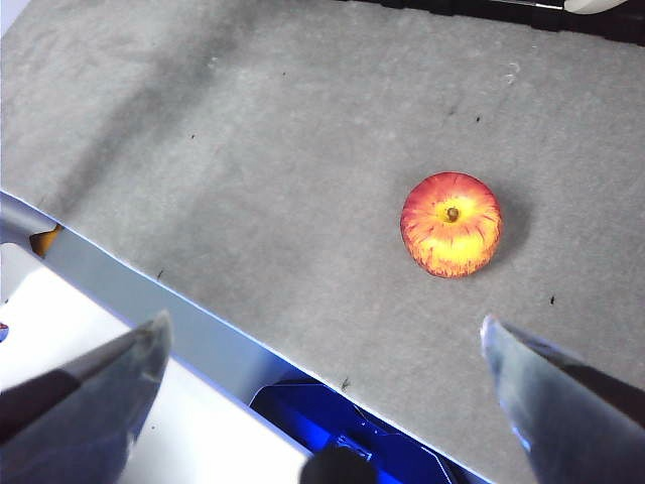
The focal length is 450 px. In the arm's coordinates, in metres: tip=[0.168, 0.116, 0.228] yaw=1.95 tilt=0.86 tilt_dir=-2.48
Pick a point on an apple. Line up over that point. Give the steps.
Apple: pixel (450, 216)
Going straight down, the gripper lands at: (421, 407)
Error right in the picture: about 0.036 m
Error up in the picture: about 0.115 m
Picture right, in the arm's axes = (cos(yaw), sin(yaw)) = (cos(1.95), sin(1.95)) = (-0.370, 0.929)
Picture up, in the arm's axes = (-sin(yaw), cos(yaw)) = (-0.929, -0.370)
Move = error right * picture right + error up * picture up = 0.036 * (-0.370, 0.929) + 0.115 * (-0.929, -0.370) = (-0.120, -0.009) m
Target = tip + move = (0.168, 0.116) + (-0.120, -0.009) = (0.048, 0.107) m
Length of the move = sqrt((-0.120)^2 + (-0.009)^2) = 0.120 m
Lined up before the move (within 0.02 m)? 0.120 >= 0.02, so no
